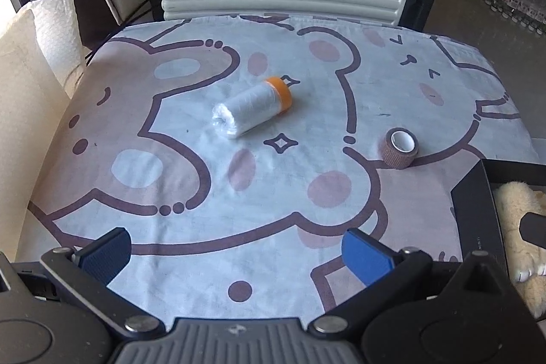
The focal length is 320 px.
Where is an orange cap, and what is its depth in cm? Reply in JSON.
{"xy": [285, 96], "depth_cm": 35.9}
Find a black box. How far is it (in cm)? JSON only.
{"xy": [476, 214], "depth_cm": 25.7}
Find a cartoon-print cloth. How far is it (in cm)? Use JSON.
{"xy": [235, 227], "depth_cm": 30.7}
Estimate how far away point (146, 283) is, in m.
0.279
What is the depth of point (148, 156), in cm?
35.7
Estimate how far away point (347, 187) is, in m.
0.325
